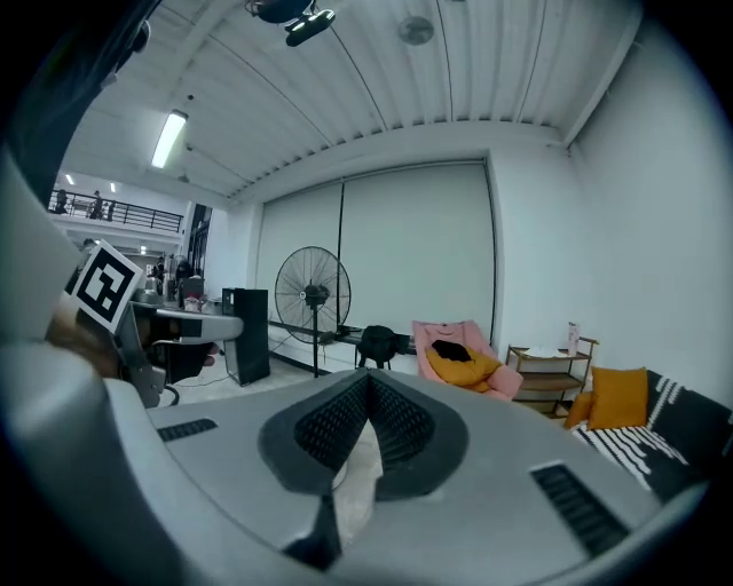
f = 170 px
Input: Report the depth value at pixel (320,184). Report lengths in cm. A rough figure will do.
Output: Roughly 243 centimeters.
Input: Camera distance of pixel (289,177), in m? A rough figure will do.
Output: I'd estimate 2.36 meters.
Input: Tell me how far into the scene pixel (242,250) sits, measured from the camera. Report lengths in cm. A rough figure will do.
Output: Its depth is about 289 centimeters.
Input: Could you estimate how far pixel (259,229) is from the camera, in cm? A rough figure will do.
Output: The camera is 297 centimeters from pixel (259,229).
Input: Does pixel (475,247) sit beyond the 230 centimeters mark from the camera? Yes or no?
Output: no
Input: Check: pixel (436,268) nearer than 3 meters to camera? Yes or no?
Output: yes
